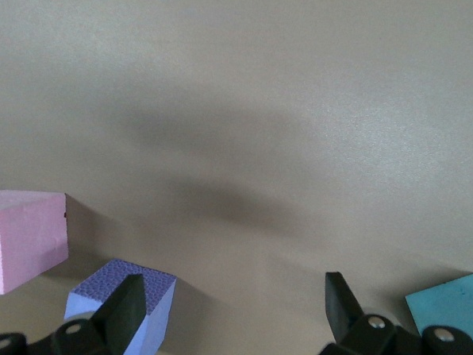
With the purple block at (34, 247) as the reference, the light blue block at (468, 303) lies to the right in the picture.
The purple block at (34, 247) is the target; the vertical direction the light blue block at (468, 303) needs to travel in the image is up.
